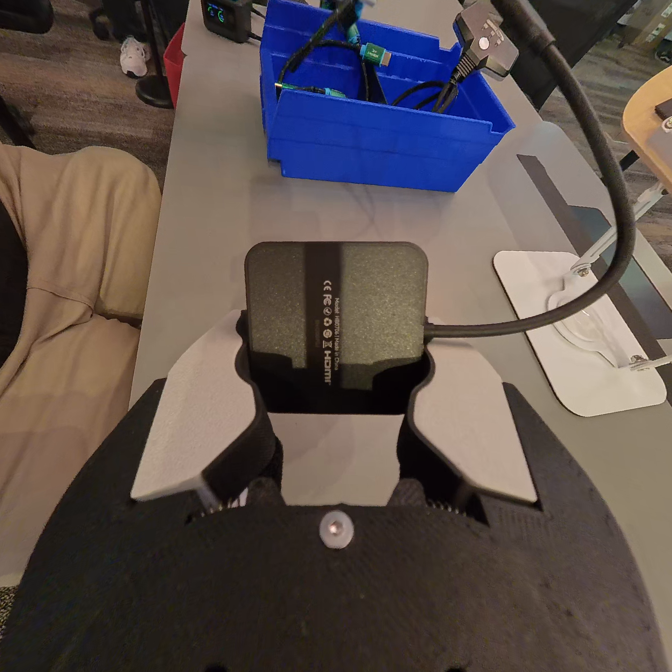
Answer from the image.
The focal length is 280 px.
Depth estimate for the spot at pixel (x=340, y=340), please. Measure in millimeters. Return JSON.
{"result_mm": 101}

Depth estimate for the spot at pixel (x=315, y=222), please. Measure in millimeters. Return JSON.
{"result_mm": 347}

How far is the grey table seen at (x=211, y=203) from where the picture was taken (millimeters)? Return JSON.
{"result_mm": 325}

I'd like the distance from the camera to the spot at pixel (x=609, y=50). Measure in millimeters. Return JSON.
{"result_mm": 3562}

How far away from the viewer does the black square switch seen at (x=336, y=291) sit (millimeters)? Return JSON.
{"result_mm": 98}

